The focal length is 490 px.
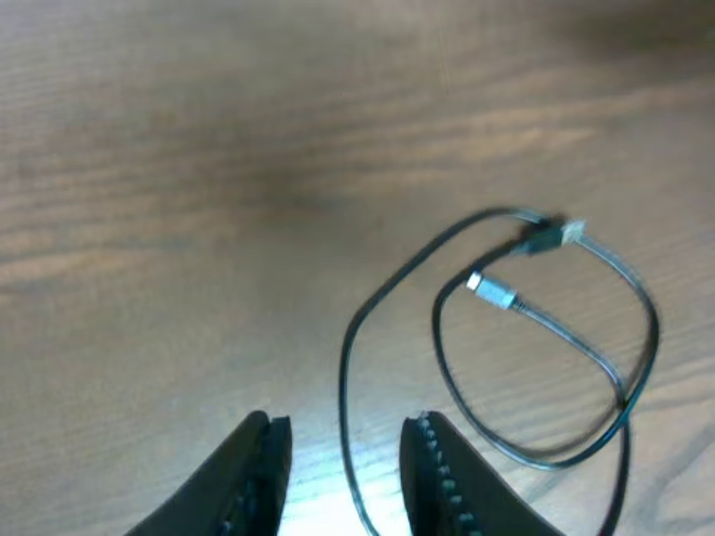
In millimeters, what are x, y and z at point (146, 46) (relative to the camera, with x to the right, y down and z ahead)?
(-132, -138, 297)

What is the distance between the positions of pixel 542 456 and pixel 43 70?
37.5 centimetres

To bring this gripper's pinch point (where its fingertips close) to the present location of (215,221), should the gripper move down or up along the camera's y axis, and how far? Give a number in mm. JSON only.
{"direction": "up", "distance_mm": 61}

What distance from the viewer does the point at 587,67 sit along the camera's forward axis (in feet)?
1.06

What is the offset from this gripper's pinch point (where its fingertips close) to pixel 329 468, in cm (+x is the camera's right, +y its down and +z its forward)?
(-1.2, 7.7, 17.1)

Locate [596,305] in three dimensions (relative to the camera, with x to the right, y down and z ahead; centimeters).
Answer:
(14.5, 2.3, 29.5)

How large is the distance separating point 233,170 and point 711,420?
1.055 feet

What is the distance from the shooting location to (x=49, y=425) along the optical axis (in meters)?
0.26

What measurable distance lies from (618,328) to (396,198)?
6.11 inches

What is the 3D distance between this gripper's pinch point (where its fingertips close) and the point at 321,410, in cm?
18.2

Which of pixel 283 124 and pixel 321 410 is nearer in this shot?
pixel 321 410

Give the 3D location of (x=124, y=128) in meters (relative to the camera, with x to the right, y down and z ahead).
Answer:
(-0.141, -0.084, 0.287)

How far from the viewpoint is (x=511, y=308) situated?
290mm

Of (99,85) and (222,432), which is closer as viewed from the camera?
(222,432)

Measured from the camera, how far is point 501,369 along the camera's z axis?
0.930ft

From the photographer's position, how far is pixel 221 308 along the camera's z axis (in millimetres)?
275

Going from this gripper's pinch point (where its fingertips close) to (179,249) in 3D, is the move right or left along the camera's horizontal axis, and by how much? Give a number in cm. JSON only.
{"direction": "left", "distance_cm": 10.0}

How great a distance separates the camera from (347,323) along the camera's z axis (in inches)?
11.03

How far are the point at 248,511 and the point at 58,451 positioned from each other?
238 mm

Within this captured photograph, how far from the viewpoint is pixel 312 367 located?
0.27 metres

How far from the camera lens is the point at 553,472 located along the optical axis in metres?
0.28

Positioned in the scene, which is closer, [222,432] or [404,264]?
[222,432]

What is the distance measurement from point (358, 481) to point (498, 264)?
0.491 feet

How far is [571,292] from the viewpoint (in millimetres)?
296

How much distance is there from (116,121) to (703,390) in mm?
389
